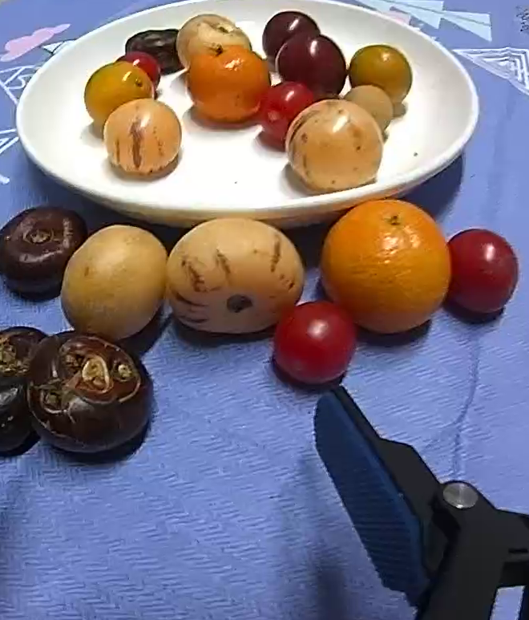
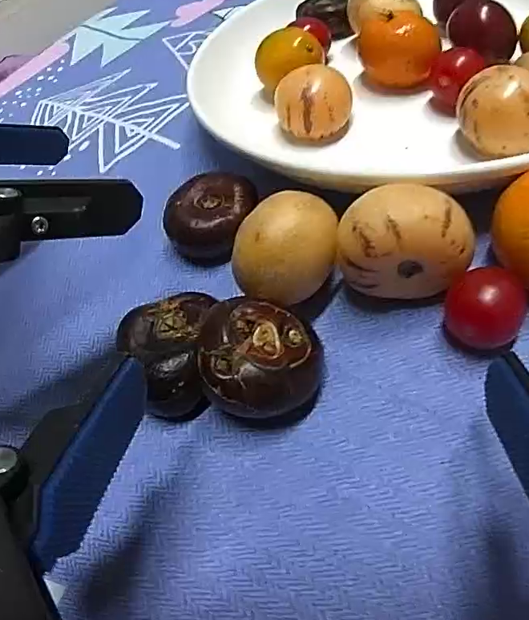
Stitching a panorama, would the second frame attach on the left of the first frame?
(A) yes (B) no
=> A
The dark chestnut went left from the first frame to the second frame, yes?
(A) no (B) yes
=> A
